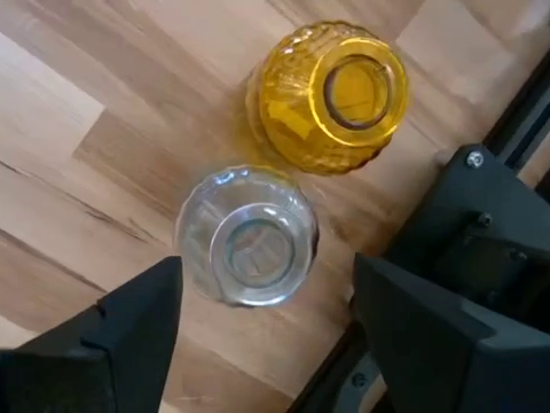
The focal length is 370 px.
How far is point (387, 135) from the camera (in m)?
0.14
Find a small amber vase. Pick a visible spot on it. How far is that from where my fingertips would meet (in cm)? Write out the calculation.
Where the fingertips would meet: pixel (270, 271), depth ≈ 10.9 cm
Small amber vase: pixel (327, 85), depth ≈ 12.8 cm
Ahead = object depth - fingertip depth = 12.8 - 10.9 = 1.9 cm
Right of the fingertips ≈ 2.1 cm
Down from the fingertips ≈ -6.0 cm
Distance = √(ahead² + right² + down²) = √(1.9² + 2.1² + (-6.0)²) = 6.6 cm
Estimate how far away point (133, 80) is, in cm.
20.3
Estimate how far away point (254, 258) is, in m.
0.13
